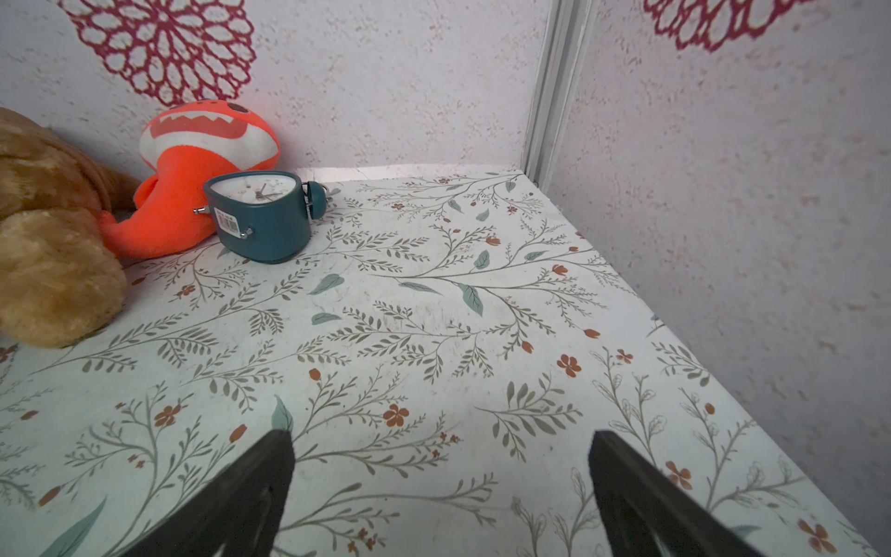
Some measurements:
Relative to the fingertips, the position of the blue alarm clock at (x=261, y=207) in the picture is higher.
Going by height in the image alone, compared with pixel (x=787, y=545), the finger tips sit higher.
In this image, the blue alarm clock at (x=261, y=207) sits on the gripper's left.
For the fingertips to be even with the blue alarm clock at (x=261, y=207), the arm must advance 0.202 metres.
